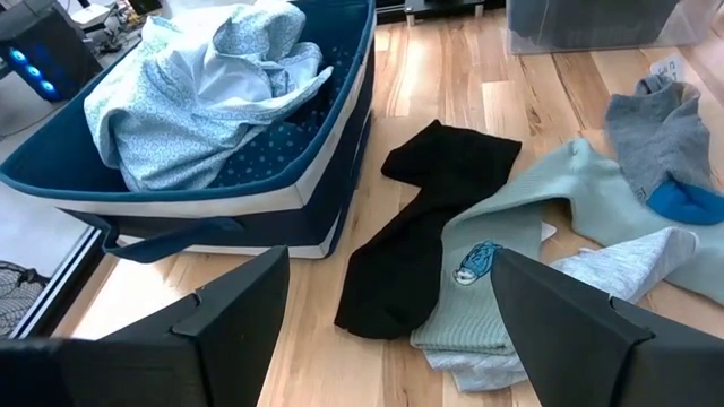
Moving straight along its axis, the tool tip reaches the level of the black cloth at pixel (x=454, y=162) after 25.3 cm.
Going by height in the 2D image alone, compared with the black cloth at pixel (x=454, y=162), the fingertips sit lower.
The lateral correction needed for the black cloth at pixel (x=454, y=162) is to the right.
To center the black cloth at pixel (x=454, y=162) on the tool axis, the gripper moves 7.6 cm right and 2.5 cm down.
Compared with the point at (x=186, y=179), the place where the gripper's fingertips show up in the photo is lower.
